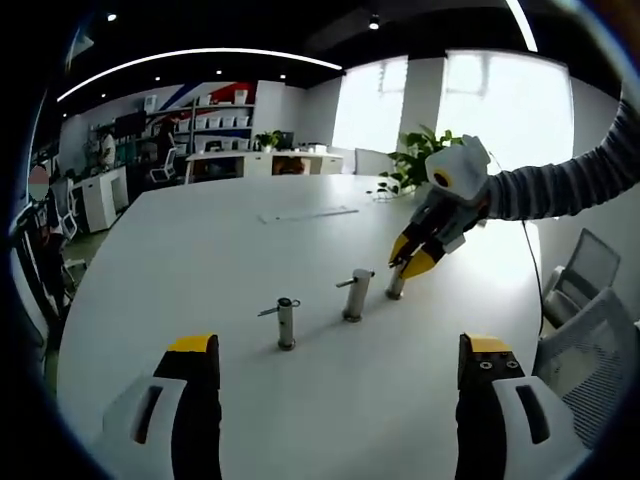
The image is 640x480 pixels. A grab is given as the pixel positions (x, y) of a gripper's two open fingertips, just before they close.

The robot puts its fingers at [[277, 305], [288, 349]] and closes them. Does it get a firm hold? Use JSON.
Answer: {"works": true}

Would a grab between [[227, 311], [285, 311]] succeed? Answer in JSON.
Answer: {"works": false, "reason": "slips"}

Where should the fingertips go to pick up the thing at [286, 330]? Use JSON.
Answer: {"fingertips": [[238, 328], [323, 322]]}

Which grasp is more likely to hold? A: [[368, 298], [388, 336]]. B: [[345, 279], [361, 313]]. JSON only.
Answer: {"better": "B", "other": "finger_hits_object"}

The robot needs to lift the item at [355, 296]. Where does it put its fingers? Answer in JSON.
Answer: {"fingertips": [[347, 287], [366, 303]]}

